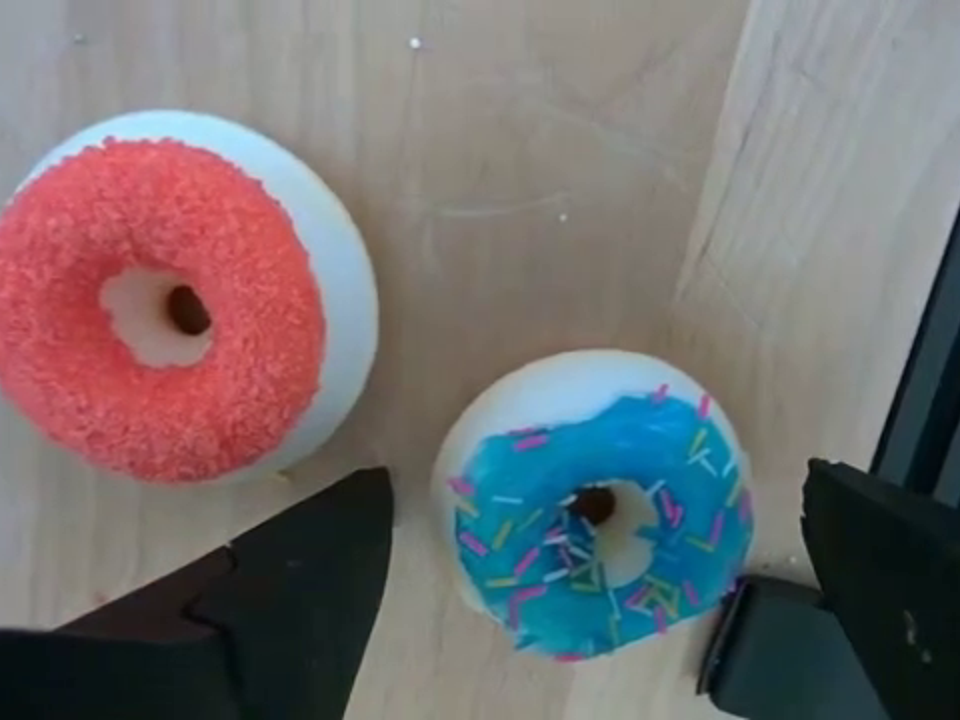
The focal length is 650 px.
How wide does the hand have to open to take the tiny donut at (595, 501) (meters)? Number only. 0.047
